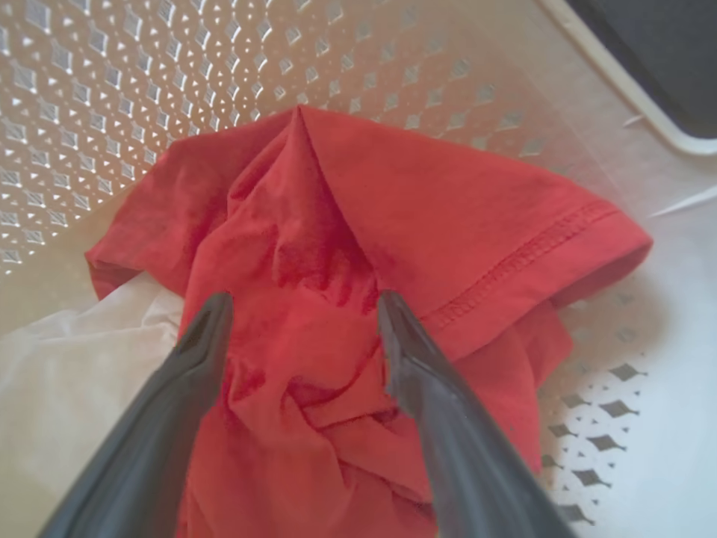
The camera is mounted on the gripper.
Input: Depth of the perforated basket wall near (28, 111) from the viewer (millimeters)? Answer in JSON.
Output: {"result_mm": 96}
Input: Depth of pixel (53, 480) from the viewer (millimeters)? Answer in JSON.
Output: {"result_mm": 145}
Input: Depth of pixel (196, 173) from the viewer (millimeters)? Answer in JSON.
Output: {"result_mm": 142}
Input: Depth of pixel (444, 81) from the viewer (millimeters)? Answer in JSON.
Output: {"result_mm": 124}
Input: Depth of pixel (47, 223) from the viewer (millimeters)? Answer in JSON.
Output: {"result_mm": 133}
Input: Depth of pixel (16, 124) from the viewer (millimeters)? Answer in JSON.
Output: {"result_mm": 96}
